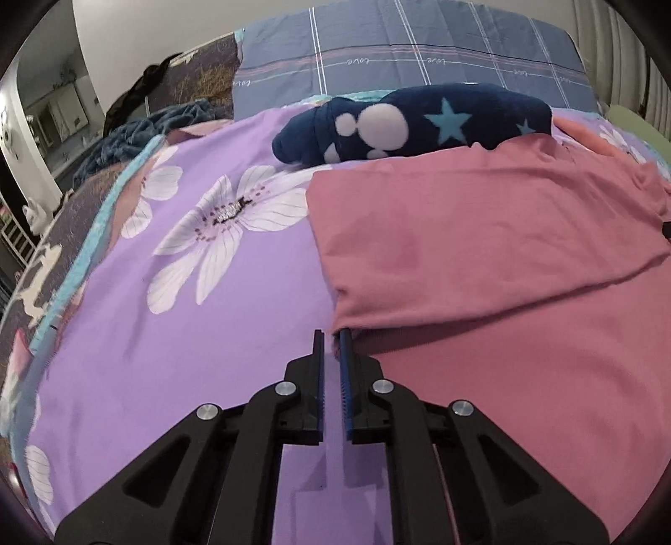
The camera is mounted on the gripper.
From the lens, the surface at (475, 97) is about 21.2 centimetres away.
From the lens, the surface at (263, 297) is about 16.4 centimetres away.
From the lens, the surface at (138, 281) is about 23.4 centimetres away.
From the lens, the surface at (256, 266) is about 18.5 centimetres away.
From the lens, the surface at (405, 259) is about 14.7 centimetres away.
From the lens, the surface at (190, 208) is about 30.3 centimetres away.
The direct distance between the surface at (256, 266) and the surface at (138, 281) works out to 17.3 centimetres.
The range from the camera to the surface at (526, 214) is 15.2 centimetres.
